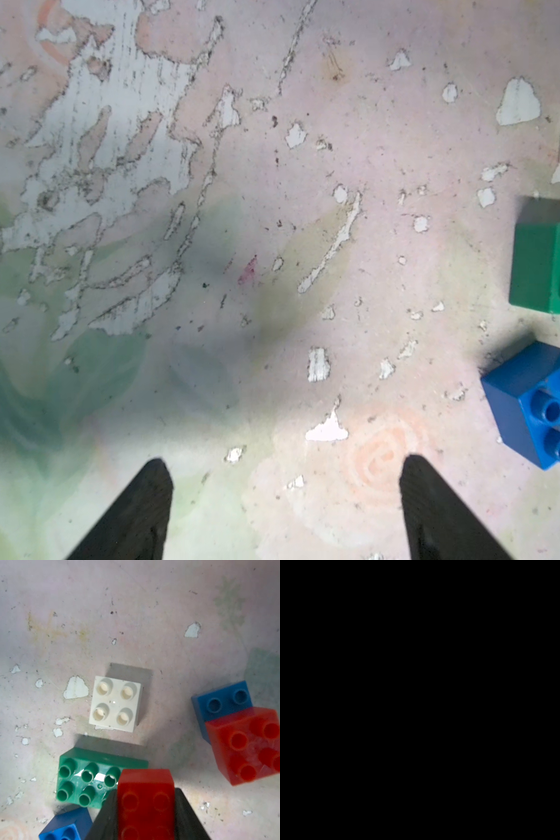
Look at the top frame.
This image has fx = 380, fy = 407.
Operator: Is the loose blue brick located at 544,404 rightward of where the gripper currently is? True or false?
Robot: true
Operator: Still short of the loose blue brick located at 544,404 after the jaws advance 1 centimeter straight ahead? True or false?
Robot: true
